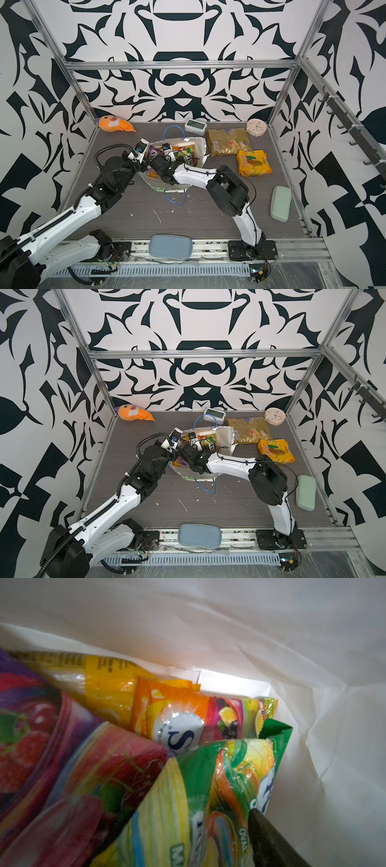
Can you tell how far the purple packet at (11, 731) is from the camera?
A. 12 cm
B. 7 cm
B
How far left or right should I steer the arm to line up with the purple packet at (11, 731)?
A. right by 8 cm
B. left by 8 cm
B
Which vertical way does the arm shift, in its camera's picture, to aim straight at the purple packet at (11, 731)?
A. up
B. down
A
